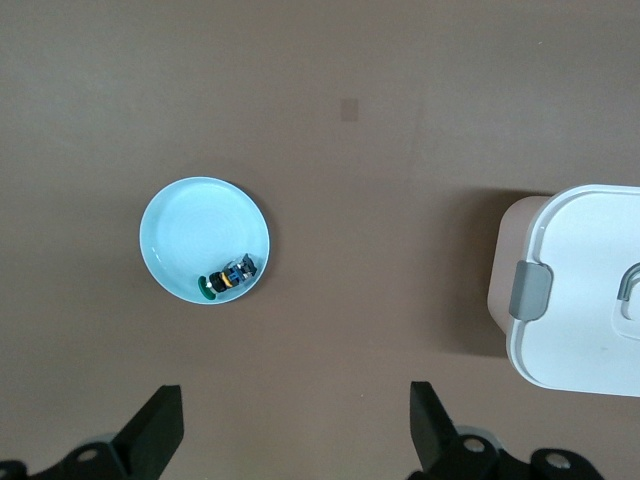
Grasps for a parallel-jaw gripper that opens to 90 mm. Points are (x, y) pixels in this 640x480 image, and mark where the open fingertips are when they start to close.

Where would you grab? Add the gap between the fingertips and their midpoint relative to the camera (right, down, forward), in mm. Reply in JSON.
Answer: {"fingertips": [[220, 260], [246, 298]], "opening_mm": 68, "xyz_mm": [-132, 52, 568]}

